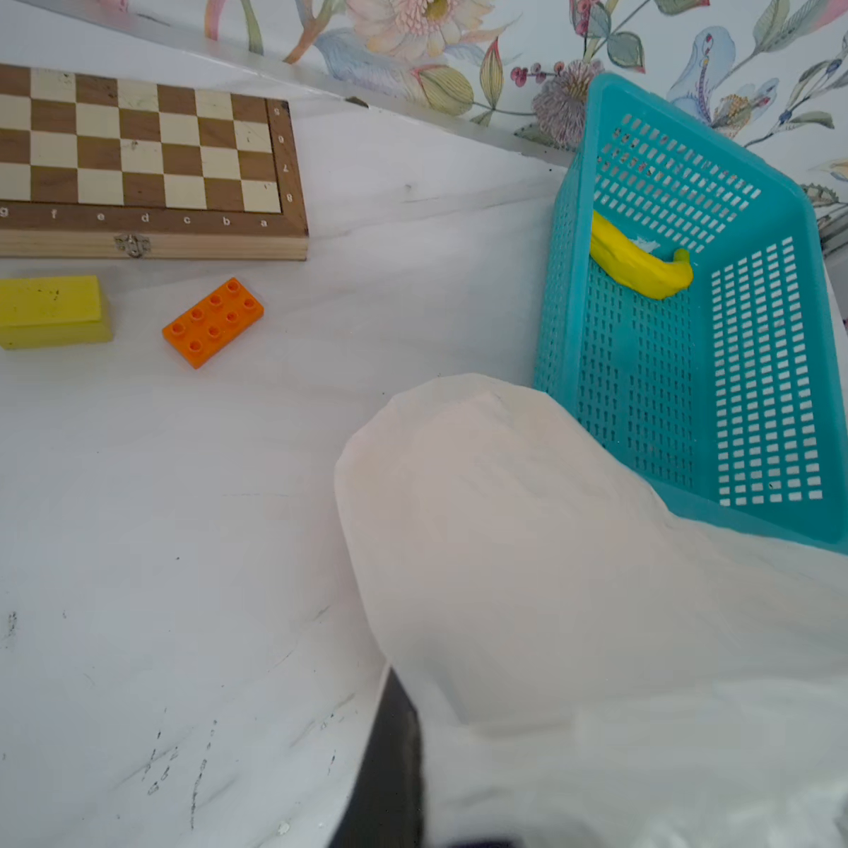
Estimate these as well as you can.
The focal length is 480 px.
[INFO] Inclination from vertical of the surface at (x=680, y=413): 89°
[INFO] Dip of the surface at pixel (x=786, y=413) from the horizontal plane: 74°
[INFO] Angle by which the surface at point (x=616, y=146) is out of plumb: 12°
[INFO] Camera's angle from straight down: 26°
